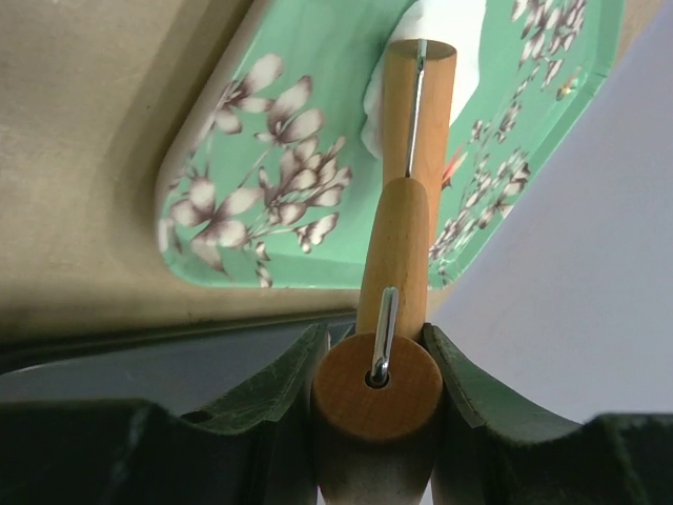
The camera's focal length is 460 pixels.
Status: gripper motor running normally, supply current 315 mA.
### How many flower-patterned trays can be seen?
One

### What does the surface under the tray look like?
A plain tan surface

### Does the rolling pin near x=395, y=242 lie farther from the camera than the spot at pixel x=652, y=352? True or false?
false

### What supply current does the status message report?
The status message reports a supply current of 315 mA.

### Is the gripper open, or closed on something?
Closed on something

### what is distance between the spot at pixel x=649, y=469 and the rolling pin near x=395, y=242
[cm] No need to be exact. Tell me briefly.
14 centimeters

